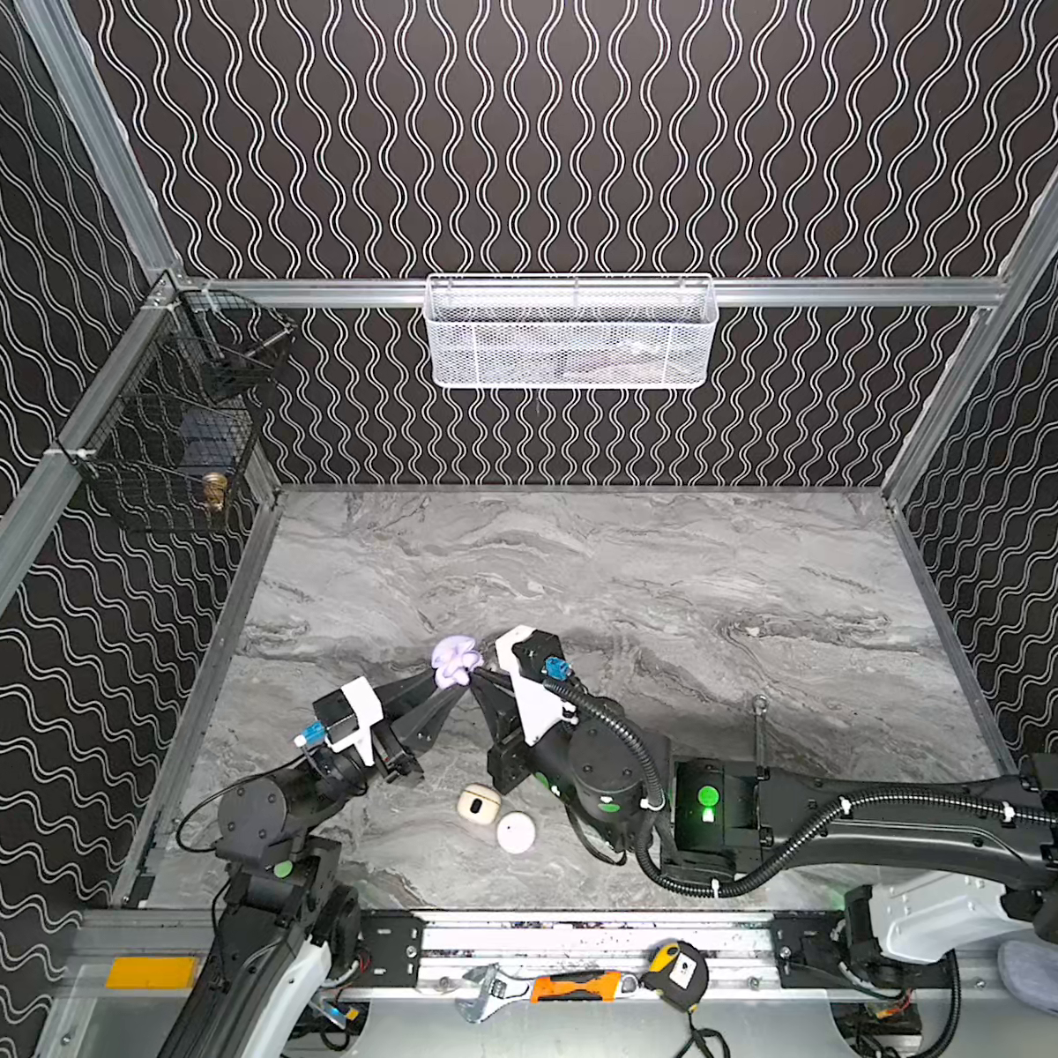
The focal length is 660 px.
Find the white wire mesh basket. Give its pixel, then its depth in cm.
(583, 331), 103.9 cm
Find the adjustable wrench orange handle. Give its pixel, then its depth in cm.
(553, 986), 73.0 cm
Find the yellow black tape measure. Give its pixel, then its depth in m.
(679, 975), 0.720 m
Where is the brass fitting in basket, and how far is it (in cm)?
(214, 482), 83.3 cm
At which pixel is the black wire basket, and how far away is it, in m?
(175, 446), 0.977 m
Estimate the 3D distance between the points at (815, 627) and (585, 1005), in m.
0.627
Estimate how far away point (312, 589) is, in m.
1.083
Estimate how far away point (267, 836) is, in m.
0.518
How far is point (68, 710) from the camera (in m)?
0.755
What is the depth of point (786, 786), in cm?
48.7
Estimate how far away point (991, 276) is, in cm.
93.6
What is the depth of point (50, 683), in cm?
73.0
